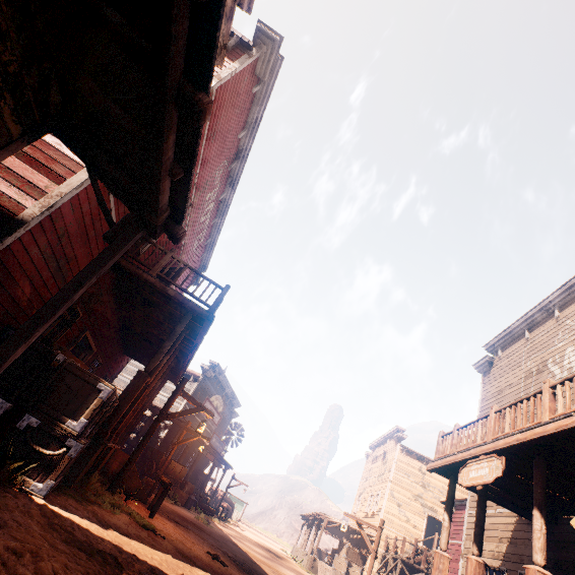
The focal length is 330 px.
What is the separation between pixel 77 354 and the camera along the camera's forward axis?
60.3ft

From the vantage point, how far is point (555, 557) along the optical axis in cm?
855

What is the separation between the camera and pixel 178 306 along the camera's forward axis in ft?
30.9

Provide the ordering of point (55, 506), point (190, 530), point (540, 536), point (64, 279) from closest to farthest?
point (55, 506)
point (540, 536)
point (64, 279)
point (190, 530)

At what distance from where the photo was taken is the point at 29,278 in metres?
6.14

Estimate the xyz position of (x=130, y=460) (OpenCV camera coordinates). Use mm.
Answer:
(-4121, 4528, 8149)

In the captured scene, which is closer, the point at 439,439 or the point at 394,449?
the point at 439,439

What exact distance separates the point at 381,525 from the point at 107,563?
12.6 metres

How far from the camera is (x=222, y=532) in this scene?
1512 cm

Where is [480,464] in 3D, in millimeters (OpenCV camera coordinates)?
(4516, 4196, 7651)

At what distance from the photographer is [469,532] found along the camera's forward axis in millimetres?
12248

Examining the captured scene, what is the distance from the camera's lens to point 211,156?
38.0ft

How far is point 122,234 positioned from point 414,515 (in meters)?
29.9

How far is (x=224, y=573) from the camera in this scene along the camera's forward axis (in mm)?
6742

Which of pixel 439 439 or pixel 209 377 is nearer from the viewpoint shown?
pixel 439 439

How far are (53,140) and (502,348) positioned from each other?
61.2ft

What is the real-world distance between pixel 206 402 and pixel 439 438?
19416 millimetres

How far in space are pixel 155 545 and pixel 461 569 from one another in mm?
12063

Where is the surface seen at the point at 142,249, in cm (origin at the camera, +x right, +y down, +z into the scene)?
(-475, -122, 1049)

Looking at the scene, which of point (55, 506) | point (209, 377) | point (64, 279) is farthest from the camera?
point (209, 377)

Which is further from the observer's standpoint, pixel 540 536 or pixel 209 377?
pixel 209 377

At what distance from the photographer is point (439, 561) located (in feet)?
27.6

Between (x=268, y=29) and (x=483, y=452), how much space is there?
12.9m
